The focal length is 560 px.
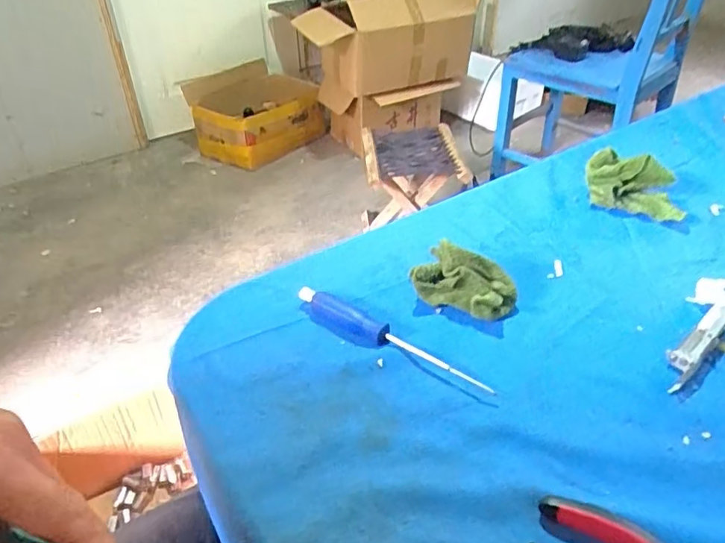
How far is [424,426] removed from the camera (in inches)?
15.70

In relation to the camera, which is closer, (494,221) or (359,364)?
(359,364)

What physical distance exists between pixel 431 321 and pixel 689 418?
0.671 ft

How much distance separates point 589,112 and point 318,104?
116.7 centimetres

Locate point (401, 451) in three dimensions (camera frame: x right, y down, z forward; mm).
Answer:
(27, 124, 383)

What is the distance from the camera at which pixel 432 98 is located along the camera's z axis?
2.19 metres

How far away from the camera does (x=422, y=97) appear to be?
2.12 metres

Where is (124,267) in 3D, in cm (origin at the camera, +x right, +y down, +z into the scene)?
(-70.0, -1.2, 164.0)

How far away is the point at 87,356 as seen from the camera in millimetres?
1353

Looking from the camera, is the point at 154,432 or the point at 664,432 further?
the point at 154,432

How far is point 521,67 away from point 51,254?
1588 millimetres

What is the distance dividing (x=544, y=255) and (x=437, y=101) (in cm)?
178.4

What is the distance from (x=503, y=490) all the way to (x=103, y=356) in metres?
1.24

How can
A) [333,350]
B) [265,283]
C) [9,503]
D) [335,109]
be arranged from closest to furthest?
1. [9,503]
2. [333,350]
3. [265,283]
4. [335,109]

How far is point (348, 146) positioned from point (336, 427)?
6.249ft

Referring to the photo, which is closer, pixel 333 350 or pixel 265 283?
pixel 333 350

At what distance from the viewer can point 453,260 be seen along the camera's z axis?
1.587ft

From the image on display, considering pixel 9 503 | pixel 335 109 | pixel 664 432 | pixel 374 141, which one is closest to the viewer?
pixel 9 503

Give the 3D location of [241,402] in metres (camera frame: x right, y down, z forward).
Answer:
(-0.092, 0.099, 0.423)

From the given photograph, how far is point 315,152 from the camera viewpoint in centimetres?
229.0

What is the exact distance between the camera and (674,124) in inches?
31.63

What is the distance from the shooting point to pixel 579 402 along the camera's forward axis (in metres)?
0.41

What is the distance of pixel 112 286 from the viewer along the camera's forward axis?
1587mm
